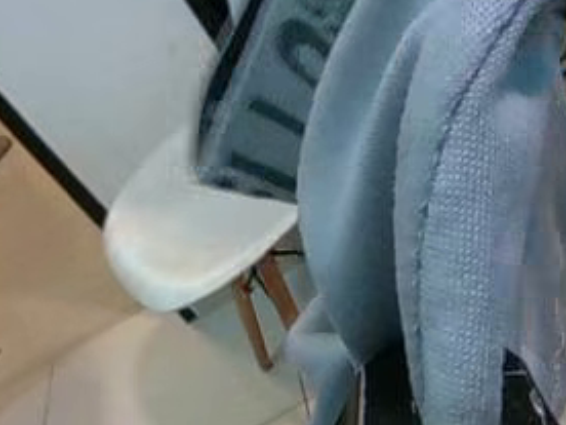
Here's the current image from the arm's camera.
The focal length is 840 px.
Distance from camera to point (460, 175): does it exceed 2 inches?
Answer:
yes
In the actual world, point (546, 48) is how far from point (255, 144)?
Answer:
3.3 inches
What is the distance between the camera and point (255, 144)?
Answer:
6.3 inches
